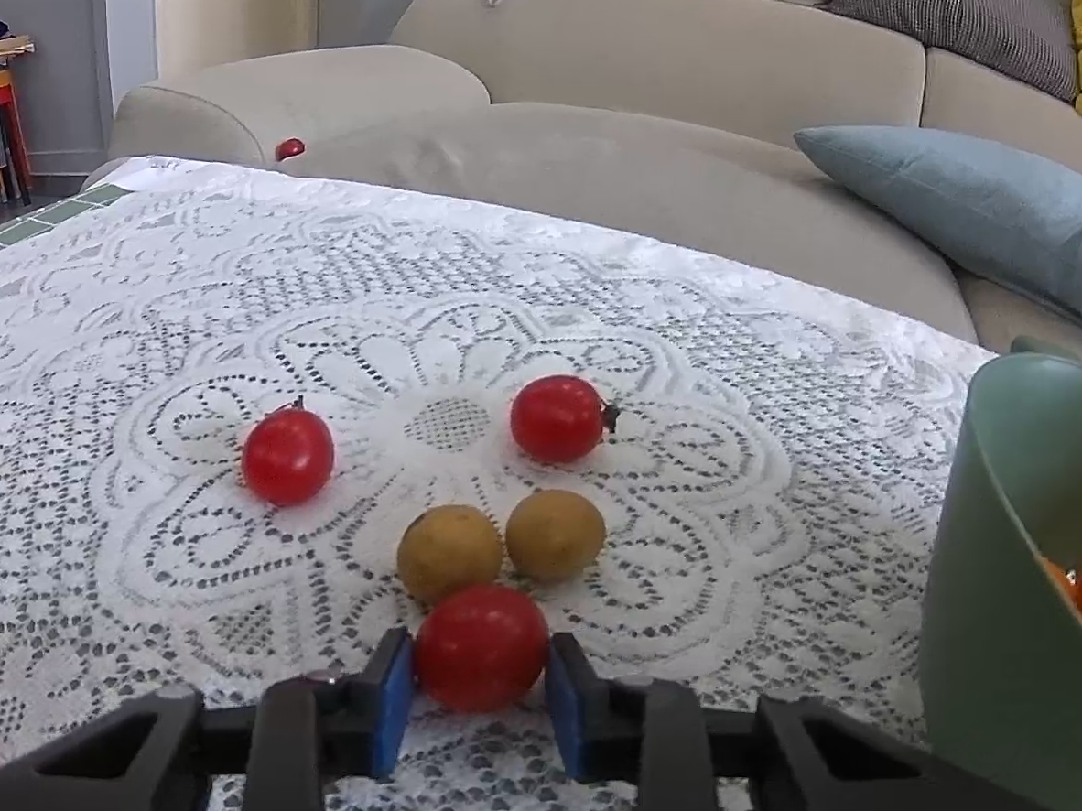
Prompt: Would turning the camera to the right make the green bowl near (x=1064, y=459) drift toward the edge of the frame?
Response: no

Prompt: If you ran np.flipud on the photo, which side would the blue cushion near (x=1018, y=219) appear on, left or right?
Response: right

